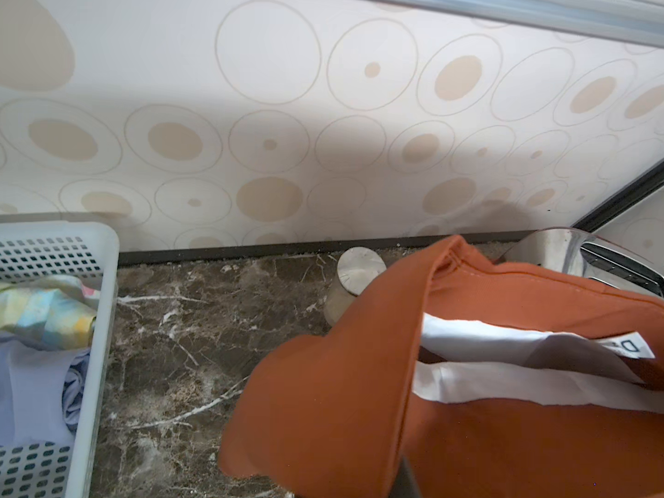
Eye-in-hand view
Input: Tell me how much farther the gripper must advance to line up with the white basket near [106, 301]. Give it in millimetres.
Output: The forward offset of the white basket near [106, 301] from the gripper's fingertips along the approach axis is 238 millimetres.
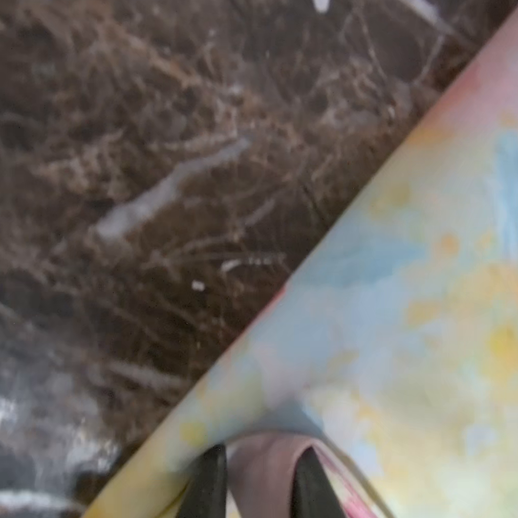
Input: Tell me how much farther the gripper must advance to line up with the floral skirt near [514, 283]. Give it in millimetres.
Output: The forward offset of the floral skirt near [514, 283] from the gripper's fingertips along the approach axis is 24 millimetres.
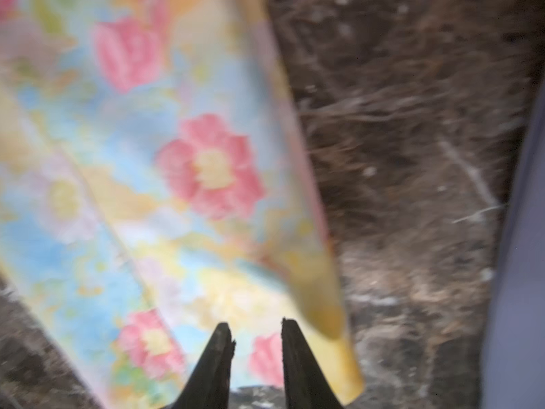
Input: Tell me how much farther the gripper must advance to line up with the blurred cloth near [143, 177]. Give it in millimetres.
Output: The forward offset of the blurred cloth near [143, 177] from the gripper's fingertips along the approach axis is 43 millimetres.
